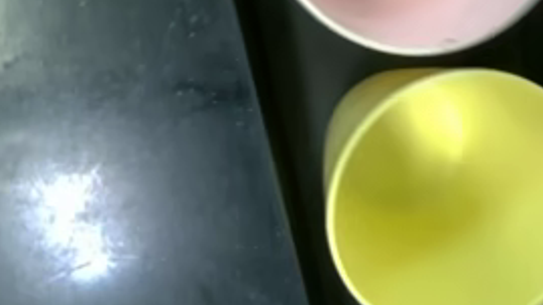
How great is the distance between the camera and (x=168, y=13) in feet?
0.792

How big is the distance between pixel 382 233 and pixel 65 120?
0.121 meters

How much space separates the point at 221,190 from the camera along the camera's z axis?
257mm

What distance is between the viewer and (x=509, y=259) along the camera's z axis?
0.189 metres

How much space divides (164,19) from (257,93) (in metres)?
0.042

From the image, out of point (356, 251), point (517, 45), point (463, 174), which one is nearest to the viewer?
point (356, 251)

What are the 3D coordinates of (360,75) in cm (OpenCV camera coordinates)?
(3.4, -2.9, 25.0)

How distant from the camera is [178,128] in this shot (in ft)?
0.822

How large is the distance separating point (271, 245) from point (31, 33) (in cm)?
11.5

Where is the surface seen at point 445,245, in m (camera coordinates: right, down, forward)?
(0.057, 0.030, 0.207)

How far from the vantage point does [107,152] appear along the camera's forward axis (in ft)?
0.821

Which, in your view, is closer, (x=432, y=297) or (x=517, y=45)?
(x=432, y=297)

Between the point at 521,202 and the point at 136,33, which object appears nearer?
the point at 521,202

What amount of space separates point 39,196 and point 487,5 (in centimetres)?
17.2

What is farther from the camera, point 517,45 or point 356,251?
point 517,45

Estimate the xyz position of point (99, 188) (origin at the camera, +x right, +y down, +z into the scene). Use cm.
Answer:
(-6.3, 1.4, 25.3)

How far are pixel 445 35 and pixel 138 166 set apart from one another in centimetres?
13.2

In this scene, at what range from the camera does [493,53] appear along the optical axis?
23.8 centimetres

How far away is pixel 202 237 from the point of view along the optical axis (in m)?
0.261

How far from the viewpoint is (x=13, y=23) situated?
23.7cm

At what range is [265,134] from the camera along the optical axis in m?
0.254

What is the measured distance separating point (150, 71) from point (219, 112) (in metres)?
0.028

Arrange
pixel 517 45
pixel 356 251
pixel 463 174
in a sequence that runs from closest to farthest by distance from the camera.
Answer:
pixel 356 251
pixel 463 174
pixel 517 45
